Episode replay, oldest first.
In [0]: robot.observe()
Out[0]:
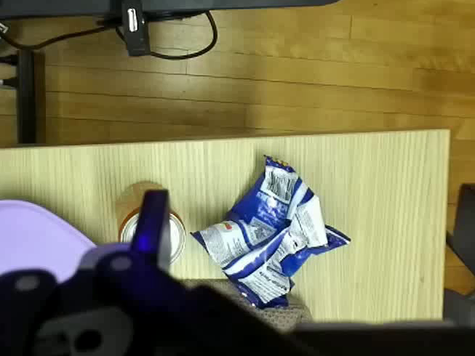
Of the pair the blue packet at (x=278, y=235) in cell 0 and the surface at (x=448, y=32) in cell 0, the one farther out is the surface at (x=448, y=32) in cell 0.
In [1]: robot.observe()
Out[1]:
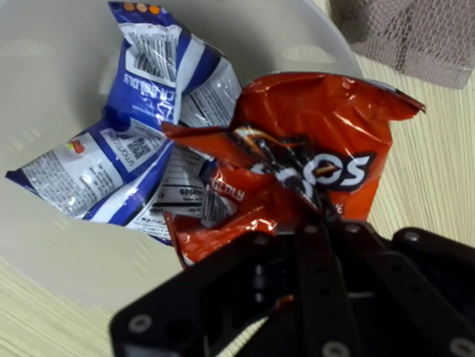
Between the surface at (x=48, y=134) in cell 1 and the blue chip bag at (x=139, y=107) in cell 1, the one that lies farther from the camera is the surface at (x=48, y=134) in cell 1.
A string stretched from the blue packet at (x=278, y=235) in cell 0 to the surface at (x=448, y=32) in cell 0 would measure 1.106 meters.
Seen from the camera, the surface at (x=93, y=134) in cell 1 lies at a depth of 0.207 meters.
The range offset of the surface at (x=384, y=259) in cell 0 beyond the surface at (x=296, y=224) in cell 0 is 0.084 meters.
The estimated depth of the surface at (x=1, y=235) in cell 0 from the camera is 0.510 meters.
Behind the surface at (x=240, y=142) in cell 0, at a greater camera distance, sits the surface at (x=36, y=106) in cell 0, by 0.626 meters.
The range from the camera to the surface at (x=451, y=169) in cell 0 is 1.469 meters.
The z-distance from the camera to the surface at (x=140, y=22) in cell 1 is 0.177 meters.
